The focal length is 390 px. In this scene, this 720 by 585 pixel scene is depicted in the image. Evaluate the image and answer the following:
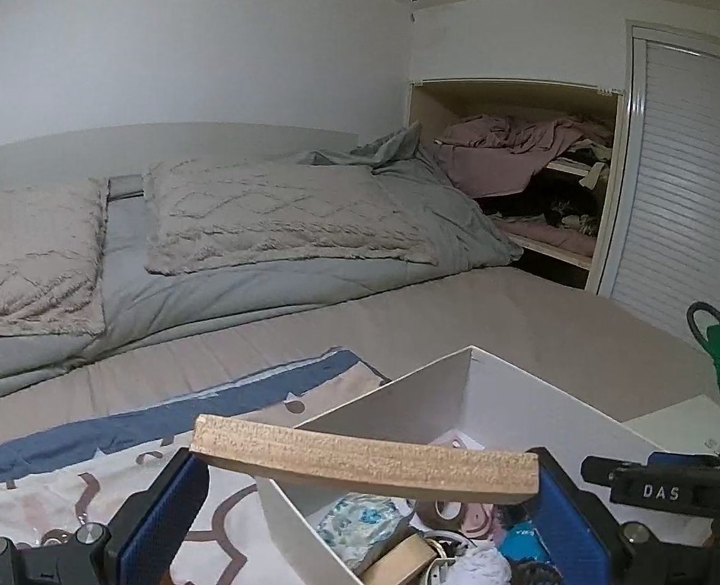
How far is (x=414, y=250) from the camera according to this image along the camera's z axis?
94.4 centimetres

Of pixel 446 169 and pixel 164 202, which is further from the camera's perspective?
pixel 446 169

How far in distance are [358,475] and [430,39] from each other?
60.12 inches

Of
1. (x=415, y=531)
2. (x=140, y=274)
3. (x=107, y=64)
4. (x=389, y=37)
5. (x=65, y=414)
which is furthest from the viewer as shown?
(x=389, y=37)

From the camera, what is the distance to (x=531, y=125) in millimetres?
1141

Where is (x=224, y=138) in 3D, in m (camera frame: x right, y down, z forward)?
(-0.377, -0.447, 0.985)

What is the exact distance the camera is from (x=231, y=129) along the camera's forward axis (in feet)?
3.257

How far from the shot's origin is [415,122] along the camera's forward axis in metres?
1.374

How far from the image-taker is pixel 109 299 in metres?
0.566

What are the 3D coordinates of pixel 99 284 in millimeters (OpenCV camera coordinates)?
(-469, -31, 583)

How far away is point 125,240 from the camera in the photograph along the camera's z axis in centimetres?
71.7

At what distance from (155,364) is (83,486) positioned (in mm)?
299

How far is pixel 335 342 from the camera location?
0.654 metres

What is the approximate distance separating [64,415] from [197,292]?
0.327m

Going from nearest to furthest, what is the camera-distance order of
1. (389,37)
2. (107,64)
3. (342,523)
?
(342,523)
(107,64)
(389,37)

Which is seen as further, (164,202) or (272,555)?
(164,202)

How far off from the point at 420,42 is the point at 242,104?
0.745 metres

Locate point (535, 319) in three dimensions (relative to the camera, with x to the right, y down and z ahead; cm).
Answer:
(39.4, 5.2, 79.8)

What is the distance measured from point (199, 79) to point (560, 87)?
1017mm

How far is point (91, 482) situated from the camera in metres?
0.270

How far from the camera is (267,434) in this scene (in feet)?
0.314

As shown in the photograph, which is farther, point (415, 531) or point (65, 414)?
point (65, 414)

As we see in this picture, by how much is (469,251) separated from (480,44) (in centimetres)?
73.9
